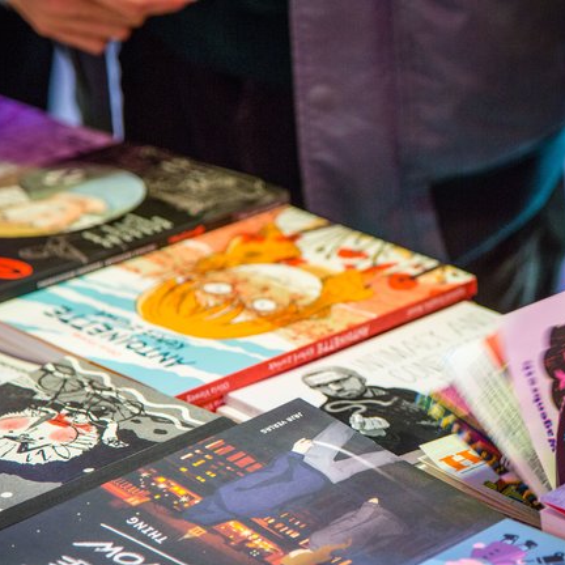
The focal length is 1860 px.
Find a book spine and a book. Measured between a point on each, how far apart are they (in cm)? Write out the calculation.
Book spine: at (325, 345), depth ≈ 96.6 cm
Book: at (229, 304), depth ≈ 99.9 cm
Offset across the image ≈ 5.8 cm
Depth offset = 99.9 - 96.6 = 3.3 cm
Straight-line distance = √(offset across the image² + depth offset²) = √(5.8² + 3.3²) = 6.7 cm
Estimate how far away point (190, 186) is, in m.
1.14
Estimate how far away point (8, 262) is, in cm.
102.6
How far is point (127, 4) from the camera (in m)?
1.13
